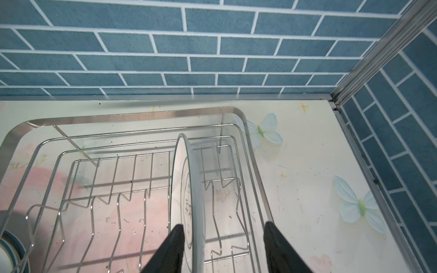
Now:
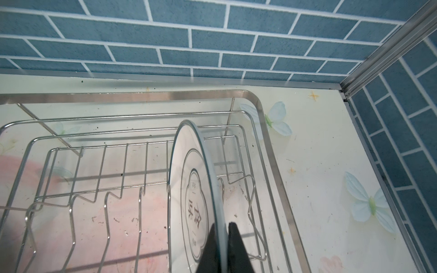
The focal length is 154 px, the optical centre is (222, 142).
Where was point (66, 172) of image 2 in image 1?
[86, 180]
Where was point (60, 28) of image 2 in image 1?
[84, 63]
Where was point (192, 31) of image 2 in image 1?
[191, 58]
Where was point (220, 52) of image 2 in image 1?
[216, 73]
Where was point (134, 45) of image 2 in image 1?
[142, 71]
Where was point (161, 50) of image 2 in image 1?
[165, 75]
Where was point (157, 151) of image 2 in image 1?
[161, 160]
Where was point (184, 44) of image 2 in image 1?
[184, 69]
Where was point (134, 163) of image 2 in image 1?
[141, 172]
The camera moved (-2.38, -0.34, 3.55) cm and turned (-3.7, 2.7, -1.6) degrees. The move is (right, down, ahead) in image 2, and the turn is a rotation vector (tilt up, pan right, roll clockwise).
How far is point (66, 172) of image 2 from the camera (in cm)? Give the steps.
In image 1: (86, 180)
Lens distortion: small
Without the rotation = (86, 180) rotated by (3.7, -2.7, 1.6) degrees = (74, 167)
Parallax in x = 74 - 66 = 8 px, too small to triangulate
Depth ≈ 23.5 cm
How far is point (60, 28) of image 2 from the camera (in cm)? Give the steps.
In image 1: (84, 63)
Lens distortion: small, but non-square pixels can throw off triangulation
Depth ≈ 25.6 cm
